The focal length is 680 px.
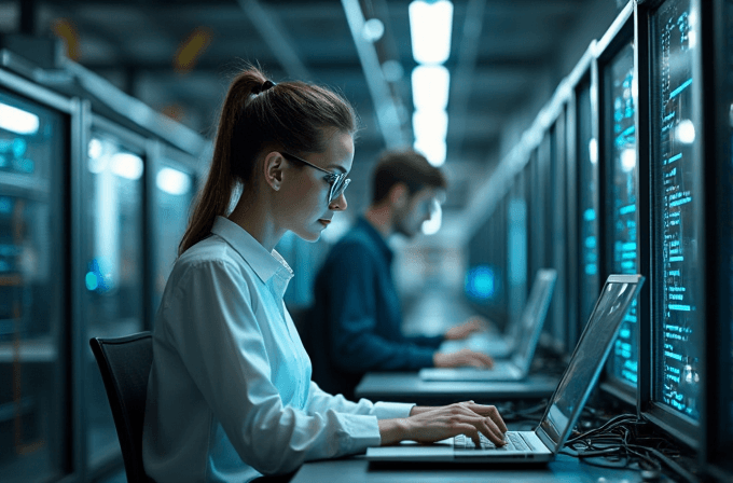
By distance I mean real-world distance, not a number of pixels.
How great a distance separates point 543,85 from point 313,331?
17.2 ft

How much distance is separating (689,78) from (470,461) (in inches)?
32.5

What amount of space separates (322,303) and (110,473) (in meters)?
2.04

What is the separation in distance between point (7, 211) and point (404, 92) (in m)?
5.57

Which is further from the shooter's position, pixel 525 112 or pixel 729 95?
pixel 525 112

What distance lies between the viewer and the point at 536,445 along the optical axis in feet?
4.16

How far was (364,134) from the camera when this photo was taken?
11078 millimetres

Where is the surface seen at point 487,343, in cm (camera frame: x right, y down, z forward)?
(64, 54, 357)

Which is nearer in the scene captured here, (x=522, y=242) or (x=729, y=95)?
(x=729, y=95)

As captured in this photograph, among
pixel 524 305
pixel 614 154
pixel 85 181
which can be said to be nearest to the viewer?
pixel 614 154

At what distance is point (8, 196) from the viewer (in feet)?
9.52

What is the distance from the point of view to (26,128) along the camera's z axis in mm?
2889

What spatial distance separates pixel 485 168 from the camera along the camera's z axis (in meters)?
14.2

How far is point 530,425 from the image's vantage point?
168cm

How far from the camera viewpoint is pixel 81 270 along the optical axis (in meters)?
3.14

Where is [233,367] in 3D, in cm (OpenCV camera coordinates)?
(-22, 21, 113)

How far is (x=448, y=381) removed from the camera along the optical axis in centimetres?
229

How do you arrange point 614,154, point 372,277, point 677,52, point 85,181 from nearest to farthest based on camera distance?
point 677,52, point 614,154, point 372,277, point 85,181

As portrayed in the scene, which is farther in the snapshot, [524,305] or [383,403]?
[524,305]

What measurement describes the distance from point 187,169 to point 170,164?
0.96 ft

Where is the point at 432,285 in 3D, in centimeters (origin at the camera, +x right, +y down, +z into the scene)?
(268, 176, 2741)

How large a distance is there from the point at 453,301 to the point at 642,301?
54.0 feet

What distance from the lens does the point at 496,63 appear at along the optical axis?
6848mm
